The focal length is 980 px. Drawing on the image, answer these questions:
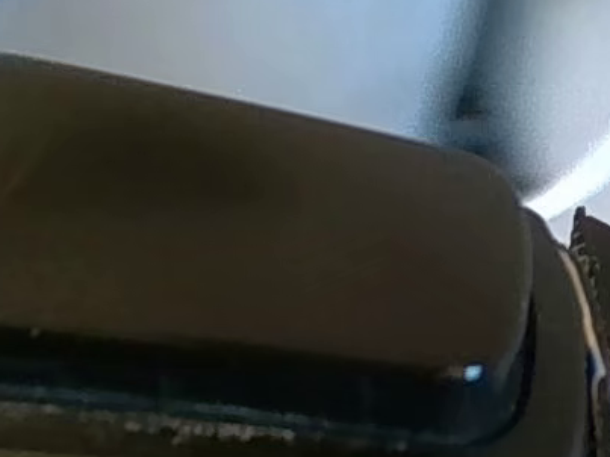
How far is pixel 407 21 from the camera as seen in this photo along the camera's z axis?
477mm

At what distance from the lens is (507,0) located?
20.29 inches

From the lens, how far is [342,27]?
1.505 ft

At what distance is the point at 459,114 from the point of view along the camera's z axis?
56.2cm

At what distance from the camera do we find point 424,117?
53.2 cm

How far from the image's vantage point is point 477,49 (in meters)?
0.548
